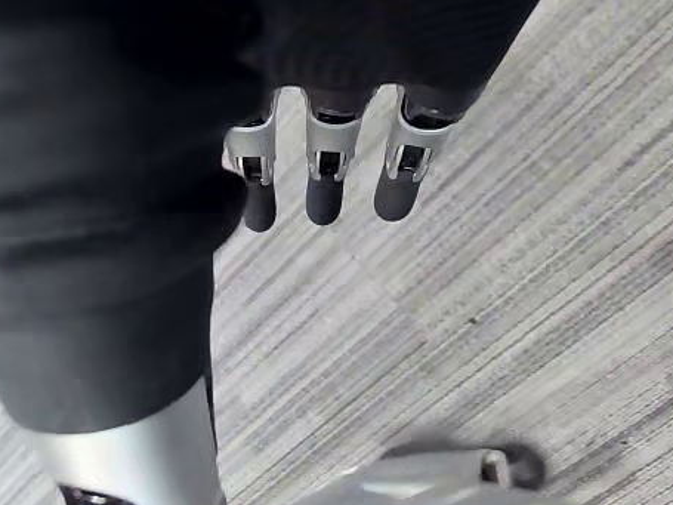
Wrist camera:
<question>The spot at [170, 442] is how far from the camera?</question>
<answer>about 2.4 inches</answer>
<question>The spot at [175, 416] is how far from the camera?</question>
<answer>about 2.4 inches</answer>
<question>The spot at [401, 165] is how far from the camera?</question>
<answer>about 6.5 inches</answer>
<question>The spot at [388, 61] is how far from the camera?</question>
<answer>about 3.5 inches</answer>
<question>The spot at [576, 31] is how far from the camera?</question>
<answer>about 22.3 inches</answer>
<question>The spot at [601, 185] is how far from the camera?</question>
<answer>about 20.6 inches</answer>
